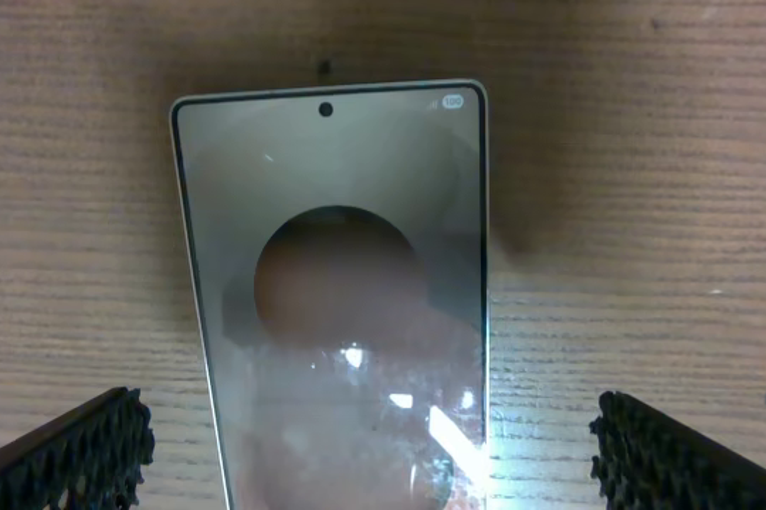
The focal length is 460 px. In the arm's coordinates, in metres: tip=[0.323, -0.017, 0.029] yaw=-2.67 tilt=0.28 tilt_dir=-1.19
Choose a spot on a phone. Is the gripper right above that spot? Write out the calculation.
Phone: at (338, 299)
Where the gripper would land: (375, 357)
Gap right in the picture ≈ -0.011 m
Gap up in the picture ≈ 0.017 m
Picture right, in the arm's axes = (cos(yaw), sin(yaw)) = (cos(-2.67), sin(-2.67)) = (-0.891, -0.454)
Picture up, in the arm's axes = (-sin(yaw), cos(yaw)) = (0.454, -0.891)
Move = gap right × picture right + gap up × picture up = -0.011 × (-0.891, -0.454) + 0.017 × (0.454, -0.891) = (0.018, -0.010) m
Target = tip + move = (0.323, -0.017) + (0.018, -0.010) = (0.341, -0.027) m
Distance to move = √(0.018² + (-0.010)²) = 0.021 m
Lined up (within 0.02 m)? 0.021 ≥ 0.02, so no
